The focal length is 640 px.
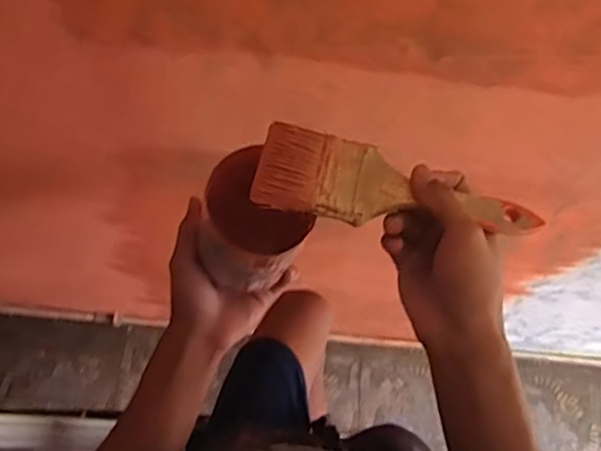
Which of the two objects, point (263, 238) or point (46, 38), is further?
point (46, 38)

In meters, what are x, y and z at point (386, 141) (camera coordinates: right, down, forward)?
(0.129, -0.125, 0.957)

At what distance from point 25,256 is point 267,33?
3.507 feet

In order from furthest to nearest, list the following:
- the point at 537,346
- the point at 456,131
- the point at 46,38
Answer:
the point at 537,346 > the point at 456,131 > the point at 46,38

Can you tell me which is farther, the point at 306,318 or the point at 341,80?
the point at 306,318

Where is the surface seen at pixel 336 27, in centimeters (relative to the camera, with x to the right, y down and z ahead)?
(4.4, -23.8, 76.8)

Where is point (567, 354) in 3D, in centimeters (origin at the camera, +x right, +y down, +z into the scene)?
(84.4, 40.9, 201.7)

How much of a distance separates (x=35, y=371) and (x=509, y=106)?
1734mm

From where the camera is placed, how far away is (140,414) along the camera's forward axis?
525 millimetres

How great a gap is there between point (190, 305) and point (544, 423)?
1841 millimetres

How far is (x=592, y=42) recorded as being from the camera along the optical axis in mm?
767

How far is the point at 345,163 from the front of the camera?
449 millimetres

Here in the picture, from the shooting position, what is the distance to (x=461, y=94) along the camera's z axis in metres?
0.858

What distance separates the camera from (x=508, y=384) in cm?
41.9

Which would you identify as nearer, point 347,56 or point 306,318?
point 347,56

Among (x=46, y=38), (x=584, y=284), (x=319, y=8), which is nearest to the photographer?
(x=319, y=8)

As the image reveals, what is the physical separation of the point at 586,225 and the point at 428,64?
58.0cm

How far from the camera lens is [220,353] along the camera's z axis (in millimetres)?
556

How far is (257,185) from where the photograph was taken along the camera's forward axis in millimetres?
436

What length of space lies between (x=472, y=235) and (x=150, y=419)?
0.300 meters

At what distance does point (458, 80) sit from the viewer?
0.838 metres

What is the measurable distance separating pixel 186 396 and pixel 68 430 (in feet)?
0.327

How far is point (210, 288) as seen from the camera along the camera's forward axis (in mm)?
555
